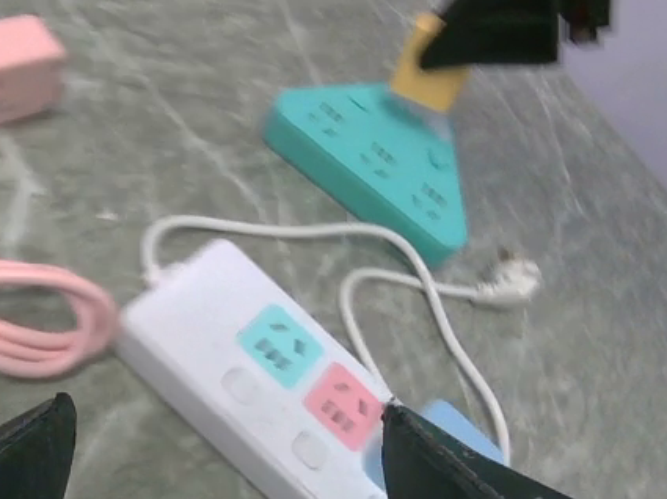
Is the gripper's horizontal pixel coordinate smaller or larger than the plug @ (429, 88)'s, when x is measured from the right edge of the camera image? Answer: Larger.
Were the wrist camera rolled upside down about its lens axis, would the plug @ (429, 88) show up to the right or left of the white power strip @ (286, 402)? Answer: Left.
